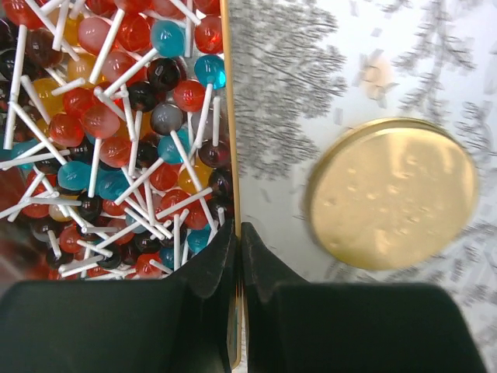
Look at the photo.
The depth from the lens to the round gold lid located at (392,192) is 15.3 cm.
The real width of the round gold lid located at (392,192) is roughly 8.4 cm.
